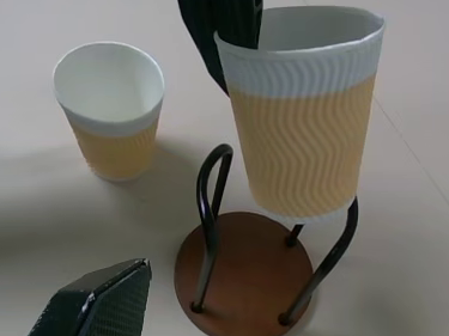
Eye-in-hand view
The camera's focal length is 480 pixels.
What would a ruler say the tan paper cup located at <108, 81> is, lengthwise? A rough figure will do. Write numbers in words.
ten centimetres
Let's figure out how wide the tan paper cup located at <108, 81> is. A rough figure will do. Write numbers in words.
six centimetres
